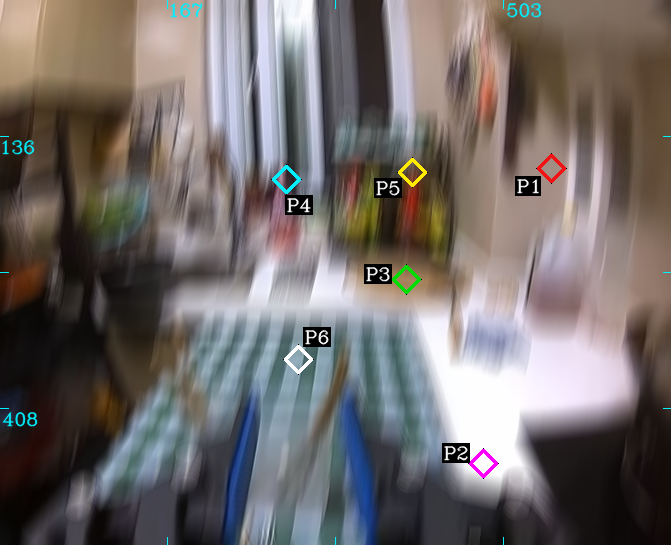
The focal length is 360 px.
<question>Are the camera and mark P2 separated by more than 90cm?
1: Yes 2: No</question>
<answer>2</answer>
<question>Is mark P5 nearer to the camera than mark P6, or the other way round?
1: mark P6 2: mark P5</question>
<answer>1</answer>
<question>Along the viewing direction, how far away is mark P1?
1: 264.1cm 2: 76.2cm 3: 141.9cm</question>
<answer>2</answer>
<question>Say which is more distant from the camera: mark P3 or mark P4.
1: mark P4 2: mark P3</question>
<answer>1</answer>
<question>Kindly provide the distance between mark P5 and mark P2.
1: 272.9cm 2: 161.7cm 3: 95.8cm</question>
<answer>3</answer>
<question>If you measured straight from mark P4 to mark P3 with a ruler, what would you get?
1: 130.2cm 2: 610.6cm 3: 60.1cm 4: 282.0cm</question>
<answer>3</answer>
